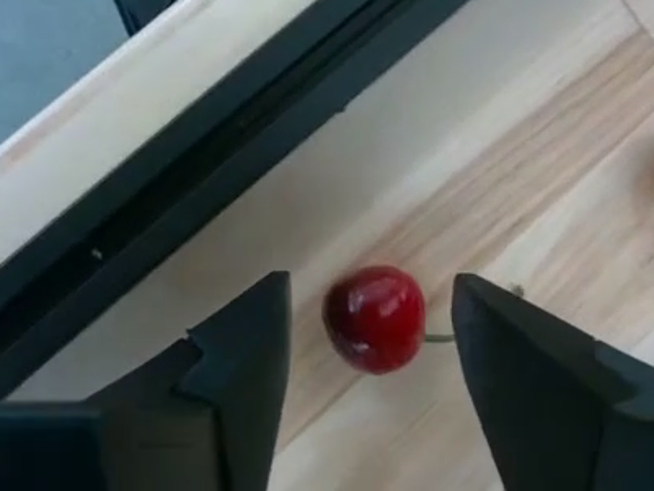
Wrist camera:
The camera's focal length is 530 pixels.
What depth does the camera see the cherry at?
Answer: The picture puts the cherry at a depth of 4.6in.
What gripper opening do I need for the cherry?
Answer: The real width of the cherry is roughly 0.9in.
